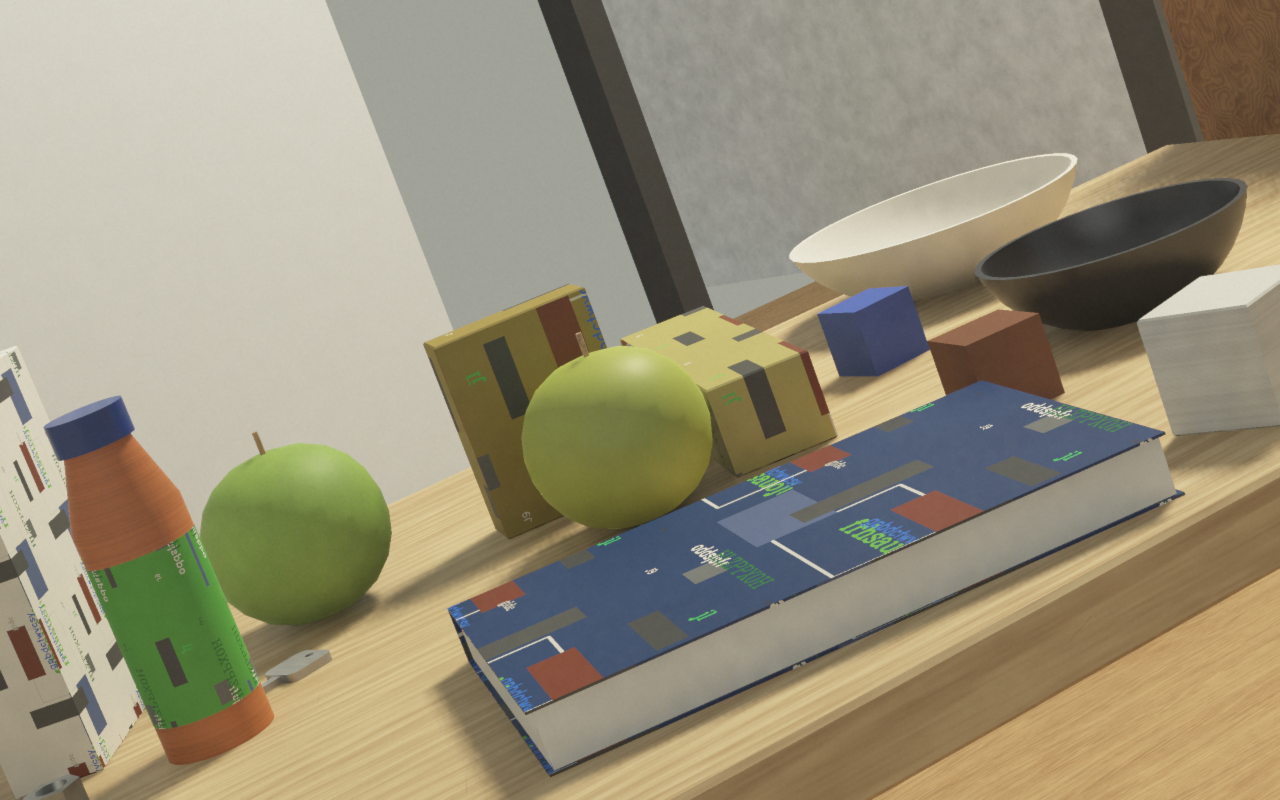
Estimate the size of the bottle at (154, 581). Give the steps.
Physical size ≈ 13.6 cm
Edge pixels: (80, 408), (227, 750)
Size in pixels = sqrt((227 - 80)^2 + (750 - 408)^2) = 372 px
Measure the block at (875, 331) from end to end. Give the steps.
Physical size ≈ 4.4 cm
Edge pixels: (829, 348), (918, 316)
Size in pixels = sqrt((918 - 829)^2 + (348 - 316)^2) = 95 px
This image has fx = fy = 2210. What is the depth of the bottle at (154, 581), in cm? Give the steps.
Depth = focal length * physical size / size in pixels = 2210 * 13.6 / 372 = 80.8 cm
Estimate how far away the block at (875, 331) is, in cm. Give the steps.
Depth = focal length * physical size / size in pixels = 2210 * 4.4 / 95 = 102.4 cm
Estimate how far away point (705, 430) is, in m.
0.899
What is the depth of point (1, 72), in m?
3.166
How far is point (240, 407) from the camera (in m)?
3.328
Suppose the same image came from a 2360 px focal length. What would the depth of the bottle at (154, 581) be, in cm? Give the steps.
Depth = focal length * physical size / size in pixels = 2360 * 13.6 / 372 = 86.3 cm
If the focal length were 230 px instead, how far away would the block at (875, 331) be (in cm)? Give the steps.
Depth = focal length * physical size / size in pixels = 230 * 4.4 / 95 = 10.7 cm
